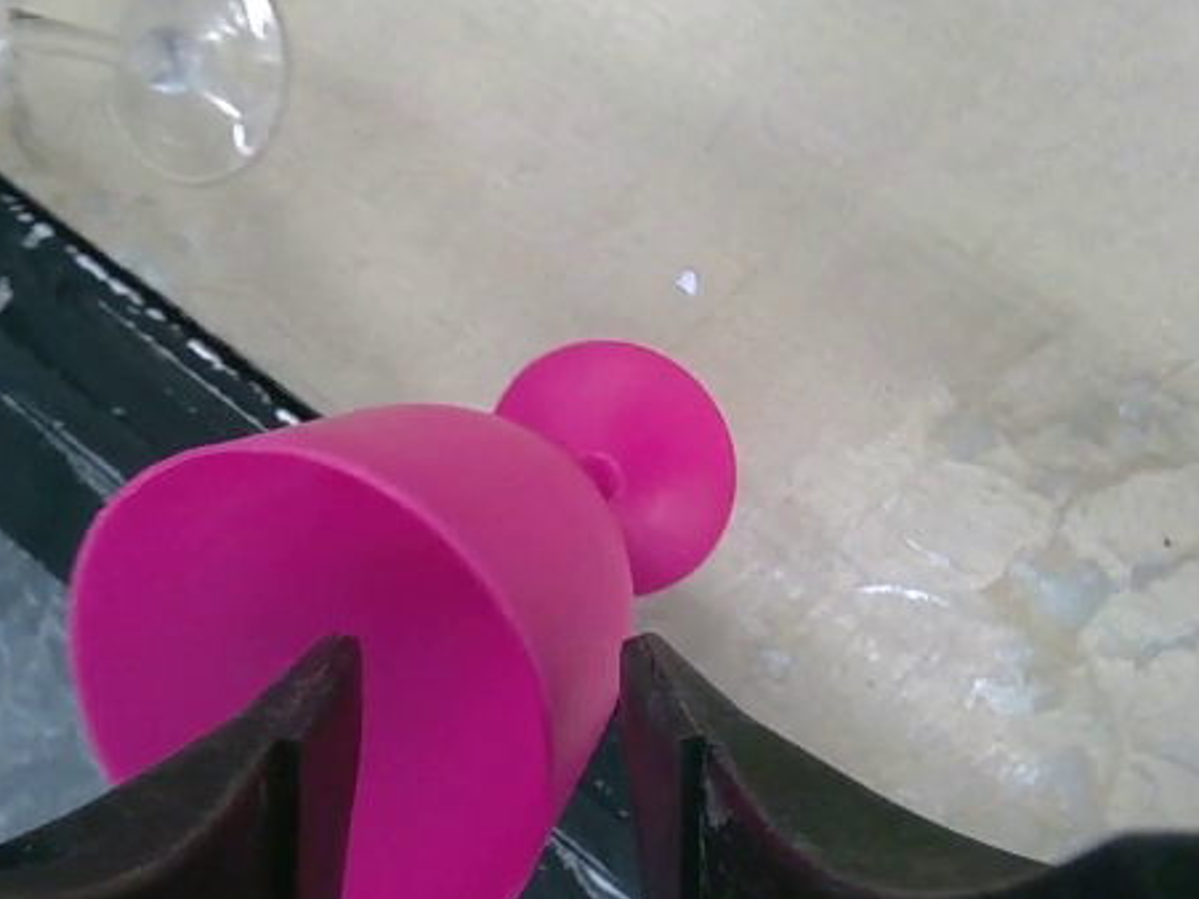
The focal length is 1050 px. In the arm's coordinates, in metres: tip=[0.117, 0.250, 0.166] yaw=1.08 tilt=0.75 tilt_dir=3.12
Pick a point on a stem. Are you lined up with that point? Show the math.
Stem: at (41, 35)
Where the gripper would land if lowered straight down: (710, 477)
Offset right in the image ≈ -0.220 m
Offset up in the image ≈ 0.132 m
Image right, in the arm's axes = (cos(yaw), sin(yaw)) = (cos(1.08), sin(1.08)) = (0.471, 0.882)
Image up, in the arm's axes = (-sin(yaw), cos(yaw)) = (-0.882, 0.471)
Move = offset right × image right + offset up × image up = -0.220 × (0.471, 0.882) + 0.132 × (-0.882, 0.471) = (-0.220, -0.132) m
New position = tip + move = (0.117, 0.250) + (-0.220, -0.132) = (-0.103, 0.118) m
Distance to move = √((-0.220)² + (-0.132)²) = 0.257 m
Lined up (within 0.02 m)? 0.257 ≥ 0.02, so no
